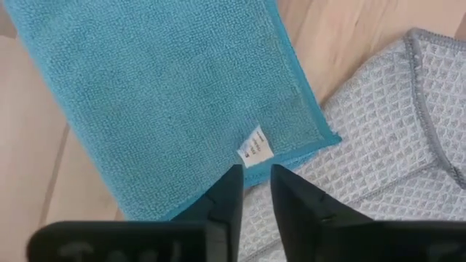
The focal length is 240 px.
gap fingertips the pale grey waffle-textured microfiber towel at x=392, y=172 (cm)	11.5
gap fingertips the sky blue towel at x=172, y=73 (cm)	8.1
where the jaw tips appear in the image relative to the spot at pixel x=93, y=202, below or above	above
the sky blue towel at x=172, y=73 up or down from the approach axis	up
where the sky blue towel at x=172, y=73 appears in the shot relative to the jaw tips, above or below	above
